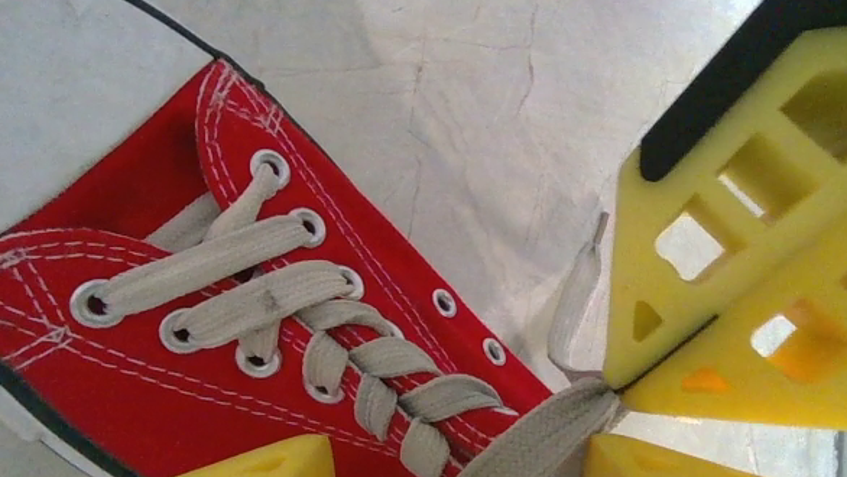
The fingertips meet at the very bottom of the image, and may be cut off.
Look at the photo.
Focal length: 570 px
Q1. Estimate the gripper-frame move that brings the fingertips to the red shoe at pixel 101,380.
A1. Move 0.07 m left, 0.00 m up and 0.02 m forward.

